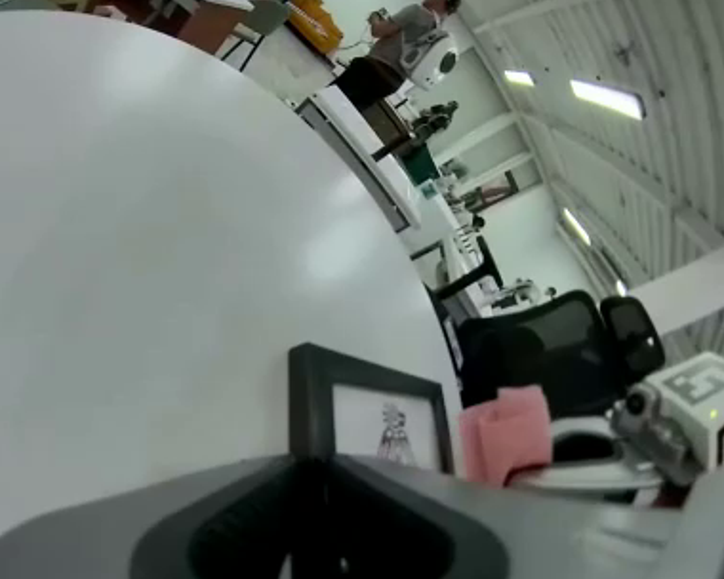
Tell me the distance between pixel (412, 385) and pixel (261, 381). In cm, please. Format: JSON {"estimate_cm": 12.0}
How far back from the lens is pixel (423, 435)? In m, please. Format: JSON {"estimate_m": 0.194}
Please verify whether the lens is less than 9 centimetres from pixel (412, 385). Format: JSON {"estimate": false}
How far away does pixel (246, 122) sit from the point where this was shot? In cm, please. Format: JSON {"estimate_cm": 19.0}
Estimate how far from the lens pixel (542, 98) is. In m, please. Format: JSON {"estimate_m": 4.119}
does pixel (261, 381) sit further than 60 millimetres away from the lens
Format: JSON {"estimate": true}
